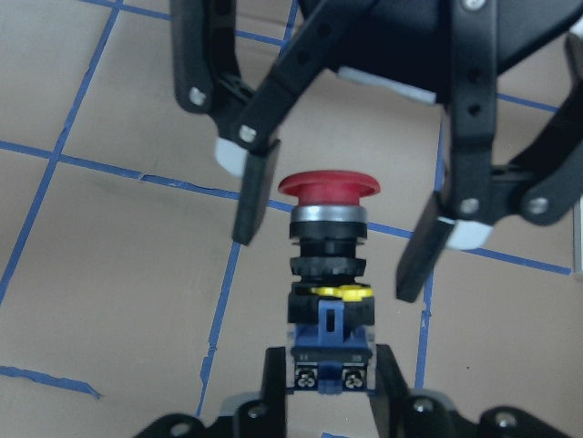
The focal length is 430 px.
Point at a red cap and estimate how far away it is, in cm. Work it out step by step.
Pixel: (319, 187)
Opposite edges: (279, 187), (379, 187)
Size in pixels = 379 − 279 = 100 px
Actual size ≈ 3.6 cm
Distance from the camera = focal length × actual size ÷ size in pixels = 430 × 3.6 ÷ 100 = 15.5 cm
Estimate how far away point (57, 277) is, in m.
0.462
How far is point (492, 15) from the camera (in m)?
0.110
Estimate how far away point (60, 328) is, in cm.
45.0
